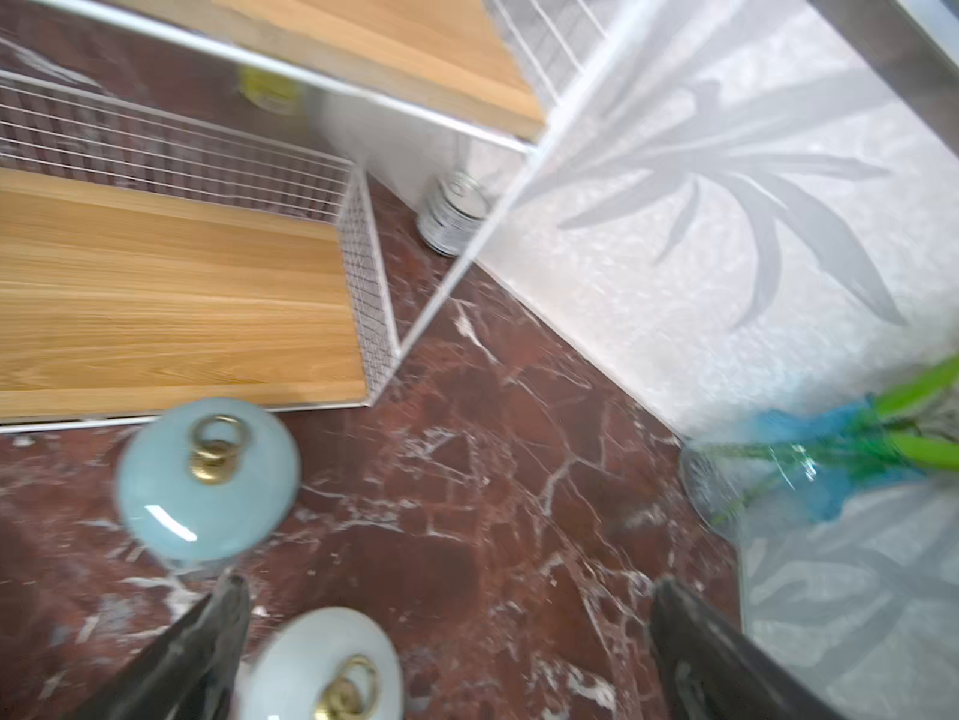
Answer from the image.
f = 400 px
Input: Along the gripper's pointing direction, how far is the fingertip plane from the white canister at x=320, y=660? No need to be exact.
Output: 5 cm.
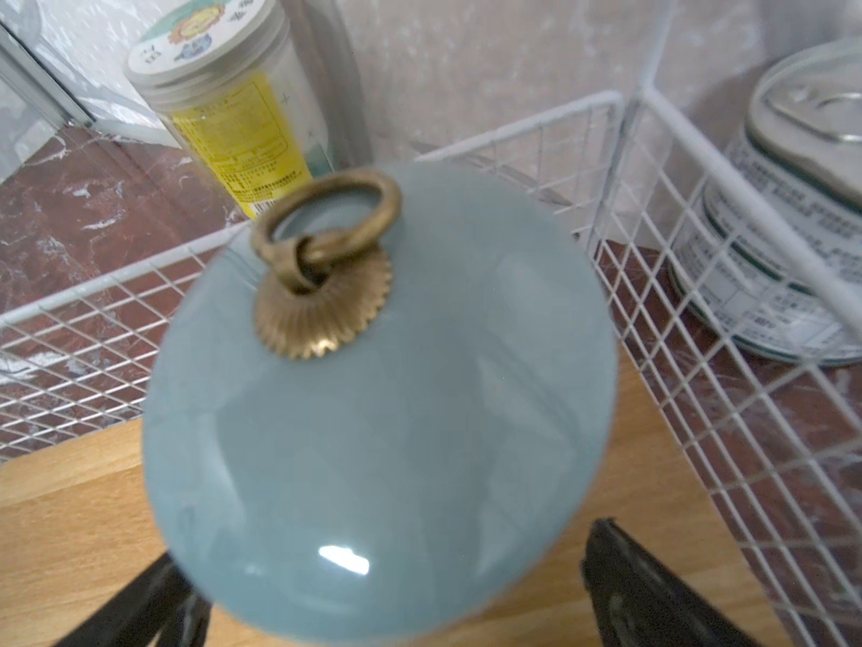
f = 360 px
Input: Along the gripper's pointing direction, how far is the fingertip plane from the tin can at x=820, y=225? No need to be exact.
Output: 4 cm.
